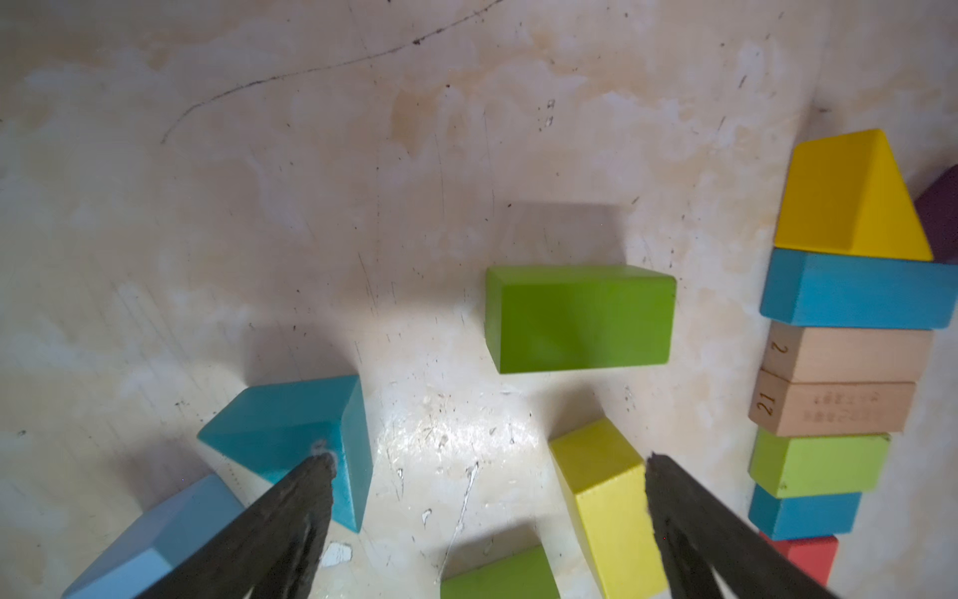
Input: Relative to the TCP, is the dark green block at (580,318) off to the right? Reply YES or NO.
Output: YES
Input: Relative to the TCP, is the yellow-green bar at (829,465) off to the right? Reply YES or NO.
Output: YES
Input: Relative to the TCP, is the teal wedge at (290,431) off to the right? Reply YES or NO.
Output: NO
Input: What distance along the pointing axis separates the jaws from the teal wedge at (290,431)?
Output: about 0.9 cm
